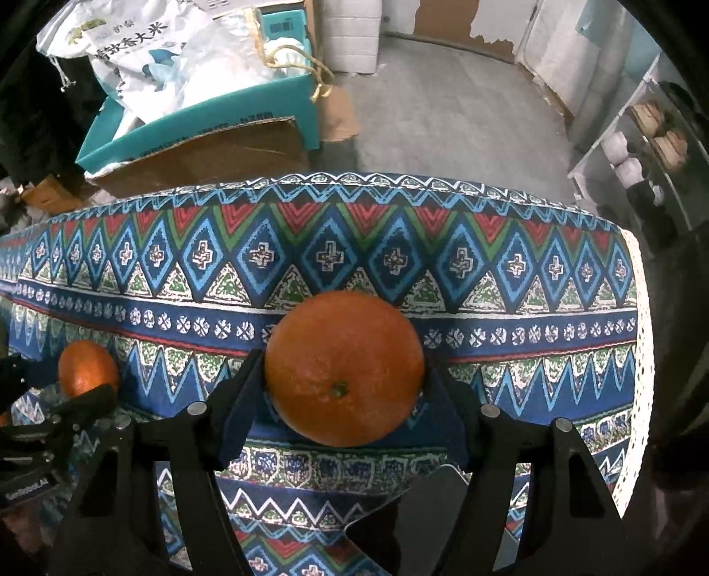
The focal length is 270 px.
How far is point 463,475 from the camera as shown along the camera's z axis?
0.12m

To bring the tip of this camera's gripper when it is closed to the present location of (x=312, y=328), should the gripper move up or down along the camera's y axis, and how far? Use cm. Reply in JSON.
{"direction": "up", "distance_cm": 2.1}

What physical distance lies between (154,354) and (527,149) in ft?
3.38

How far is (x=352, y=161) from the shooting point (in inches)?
24.64

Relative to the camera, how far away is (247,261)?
0.467 feet

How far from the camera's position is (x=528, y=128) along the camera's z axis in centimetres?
70.4

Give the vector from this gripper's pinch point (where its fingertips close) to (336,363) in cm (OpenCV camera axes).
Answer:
(-0.3, -1.0, -3.9)

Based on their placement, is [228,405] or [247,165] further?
[247,165]

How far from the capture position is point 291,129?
29.0 centimetres

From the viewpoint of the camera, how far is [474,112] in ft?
2.32

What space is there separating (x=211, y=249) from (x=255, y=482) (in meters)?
0.14

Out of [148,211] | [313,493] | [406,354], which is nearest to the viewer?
[406,354]

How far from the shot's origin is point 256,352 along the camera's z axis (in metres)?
0.11

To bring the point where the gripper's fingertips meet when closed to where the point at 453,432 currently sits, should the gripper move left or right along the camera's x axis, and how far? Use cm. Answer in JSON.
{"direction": "right", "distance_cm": 3.3}

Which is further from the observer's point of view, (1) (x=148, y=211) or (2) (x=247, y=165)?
(2) (x=247, y=165)

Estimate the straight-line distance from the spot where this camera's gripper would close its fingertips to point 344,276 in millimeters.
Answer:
44

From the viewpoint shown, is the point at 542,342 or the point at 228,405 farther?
the point at 542,342

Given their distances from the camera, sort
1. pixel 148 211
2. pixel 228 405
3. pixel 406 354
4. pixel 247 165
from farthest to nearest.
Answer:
pixel 247 165
pixel 148 211
pixel 406 354
pixel 228 405

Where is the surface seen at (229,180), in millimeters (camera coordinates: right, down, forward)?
(-166, -155, 355)

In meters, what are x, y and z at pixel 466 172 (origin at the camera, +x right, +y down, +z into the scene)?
(0.324, -0.300, 0.622)

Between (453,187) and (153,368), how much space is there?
22.1cm

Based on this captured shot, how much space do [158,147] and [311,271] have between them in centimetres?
29.4

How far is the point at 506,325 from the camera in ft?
0.46

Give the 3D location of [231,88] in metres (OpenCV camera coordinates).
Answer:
(-0.132, -0.235, 0.241)

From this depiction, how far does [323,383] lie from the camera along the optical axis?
0.09 m

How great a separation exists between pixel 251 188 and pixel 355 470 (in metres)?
0.17

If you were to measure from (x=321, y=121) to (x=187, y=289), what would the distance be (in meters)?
0.34
